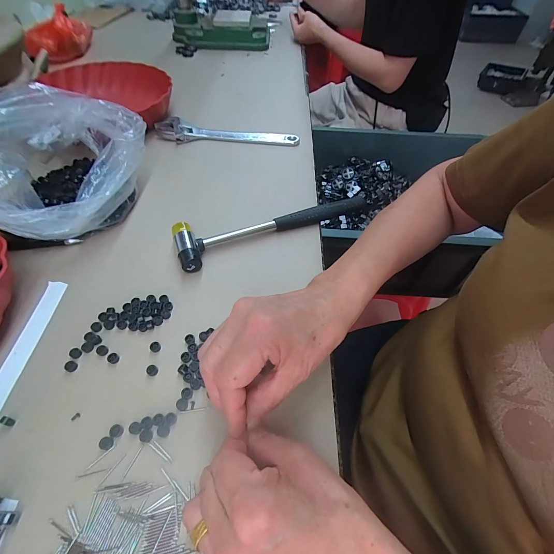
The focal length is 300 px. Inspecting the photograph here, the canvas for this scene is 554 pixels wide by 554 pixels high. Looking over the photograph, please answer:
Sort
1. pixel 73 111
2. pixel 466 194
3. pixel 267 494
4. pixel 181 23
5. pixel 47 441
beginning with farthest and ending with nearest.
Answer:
pixel 181 23
pixel 73 111
pixel 466 194
pixel 47 441
pixel 267 494

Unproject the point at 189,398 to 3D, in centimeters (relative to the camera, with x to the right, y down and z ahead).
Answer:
(-7.4, 10.4, 25.1)

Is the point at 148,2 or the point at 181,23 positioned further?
the point at 148,2

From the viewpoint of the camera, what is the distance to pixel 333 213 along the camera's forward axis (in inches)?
15.07

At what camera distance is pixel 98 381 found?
259 millimetres

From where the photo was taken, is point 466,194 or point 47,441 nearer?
point 47,441

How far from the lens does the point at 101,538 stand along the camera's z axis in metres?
0.197

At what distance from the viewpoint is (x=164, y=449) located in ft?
0.752

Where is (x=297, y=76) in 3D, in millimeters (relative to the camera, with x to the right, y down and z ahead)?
(47, -445, 655)

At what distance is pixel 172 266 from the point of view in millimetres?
333

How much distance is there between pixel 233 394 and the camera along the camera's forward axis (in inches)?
7.45

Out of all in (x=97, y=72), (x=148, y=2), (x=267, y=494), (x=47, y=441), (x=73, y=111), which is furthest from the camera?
(x=148, y=2)

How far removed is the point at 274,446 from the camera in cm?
20.4

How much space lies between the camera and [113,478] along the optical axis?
21.8 centimetres

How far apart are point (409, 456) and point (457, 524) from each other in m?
0.050

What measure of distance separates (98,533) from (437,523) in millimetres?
242

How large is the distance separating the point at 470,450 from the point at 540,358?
82mm

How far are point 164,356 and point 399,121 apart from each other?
35.60 inches

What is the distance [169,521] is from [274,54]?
0.931 meters

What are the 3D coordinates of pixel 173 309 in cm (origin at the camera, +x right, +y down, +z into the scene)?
(-10.6, 3.4, 30.4)

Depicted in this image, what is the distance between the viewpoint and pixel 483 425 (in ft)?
0.639

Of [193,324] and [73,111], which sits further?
[73,111]

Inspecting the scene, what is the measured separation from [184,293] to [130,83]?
498 mm
